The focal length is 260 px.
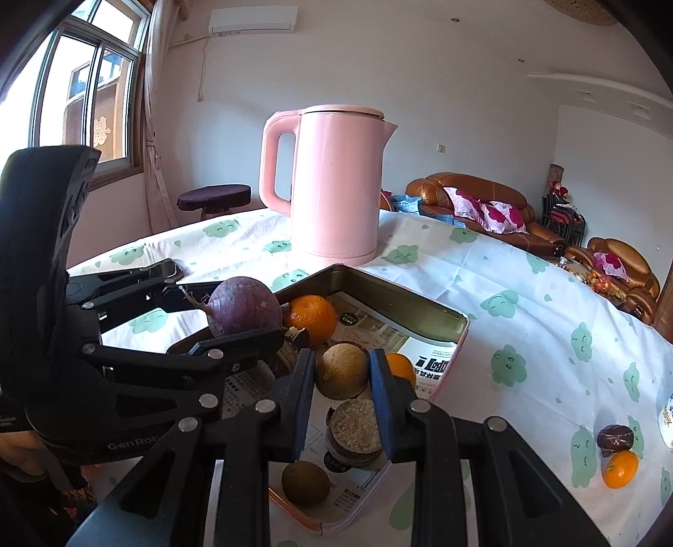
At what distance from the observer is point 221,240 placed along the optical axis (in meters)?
0.41

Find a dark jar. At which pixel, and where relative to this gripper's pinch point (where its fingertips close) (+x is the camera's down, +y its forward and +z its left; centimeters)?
[353, 431], offset (3.9, -0.6, -0.6)

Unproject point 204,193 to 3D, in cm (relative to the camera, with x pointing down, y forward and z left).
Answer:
(-75.5, 172.3, 106.0)

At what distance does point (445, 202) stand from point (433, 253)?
2179mm

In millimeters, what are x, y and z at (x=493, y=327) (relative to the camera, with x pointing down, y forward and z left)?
(45, 269, -184)

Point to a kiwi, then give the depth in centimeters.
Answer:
(305, 482), 10.6 centimeters

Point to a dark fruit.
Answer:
(616, 438)

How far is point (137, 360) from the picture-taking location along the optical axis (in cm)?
7.8

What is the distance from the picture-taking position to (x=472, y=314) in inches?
11.40

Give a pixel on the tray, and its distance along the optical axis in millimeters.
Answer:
(404, 307), 249 millimeters

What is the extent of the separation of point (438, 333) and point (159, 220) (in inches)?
91.44

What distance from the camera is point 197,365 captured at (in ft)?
0.30

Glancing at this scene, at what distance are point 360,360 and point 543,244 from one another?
3183 millimetres

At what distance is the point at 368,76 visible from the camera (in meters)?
1.88

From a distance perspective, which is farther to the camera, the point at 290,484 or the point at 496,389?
the point at 496,389

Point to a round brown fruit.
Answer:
(342, 370)

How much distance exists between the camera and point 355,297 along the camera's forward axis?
284 millimetres

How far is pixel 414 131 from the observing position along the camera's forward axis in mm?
2275

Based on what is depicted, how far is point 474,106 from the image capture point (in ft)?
7.25

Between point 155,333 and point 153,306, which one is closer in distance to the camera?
point 153,306

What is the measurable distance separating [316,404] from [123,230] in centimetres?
213.8

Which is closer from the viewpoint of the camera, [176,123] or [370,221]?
[370,221]
